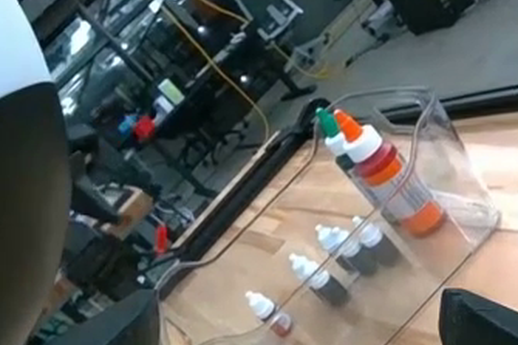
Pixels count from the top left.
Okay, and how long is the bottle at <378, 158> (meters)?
~0.115 meters

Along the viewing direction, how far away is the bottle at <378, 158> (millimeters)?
~374 millimeters

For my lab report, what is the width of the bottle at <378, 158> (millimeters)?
~31 millimeters

